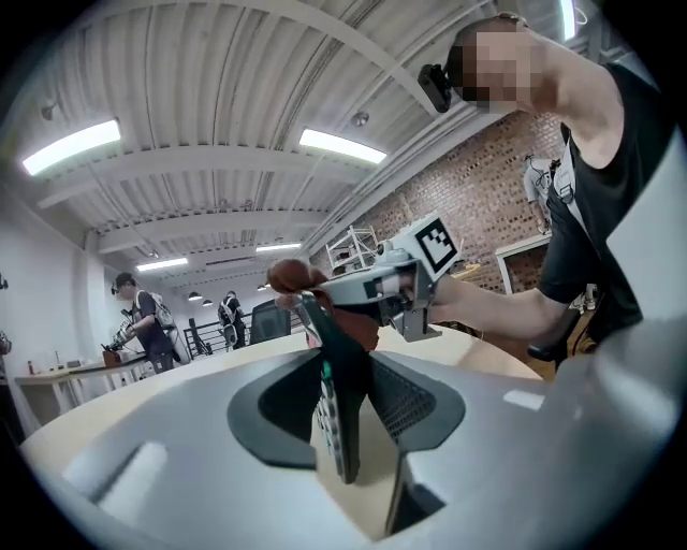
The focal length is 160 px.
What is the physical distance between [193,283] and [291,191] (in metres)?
4.070

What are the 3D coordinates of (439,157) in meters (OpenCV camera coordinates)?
(1.584, -1.842, 2.053)

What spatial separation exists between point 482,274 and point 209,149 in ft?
13.354

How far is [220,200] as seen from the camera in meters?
2.424

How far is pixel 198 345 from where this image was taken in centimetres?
381.2

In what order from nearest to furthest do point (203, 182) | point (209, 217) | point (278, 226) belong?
1. point (203, 182)
2. point (209, 217)
3. point (278, 226)

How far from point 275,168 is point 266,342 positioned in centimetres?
226.0

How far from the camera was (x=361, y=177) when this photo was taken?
112.74 inches

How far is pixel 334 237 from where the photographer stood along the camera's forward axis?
14.172ft

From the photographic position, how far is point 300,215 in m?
3.728

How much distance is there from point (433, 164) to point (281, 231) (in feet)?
12.474

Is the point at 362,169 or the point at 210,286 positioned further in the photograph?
the point at 210,286

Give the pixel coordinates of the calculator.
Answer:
(339, 414)

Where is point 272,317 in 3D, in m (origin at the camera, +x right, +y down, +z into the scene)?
(-0.584, 0.390, 1.276)

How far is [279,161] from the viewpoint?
1.955 meters

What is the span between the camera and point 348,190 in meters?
3.530

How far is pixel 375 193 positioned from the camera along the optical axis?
3.127m

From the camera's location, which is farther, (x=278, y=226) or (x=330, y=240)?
(x=330, y=240)
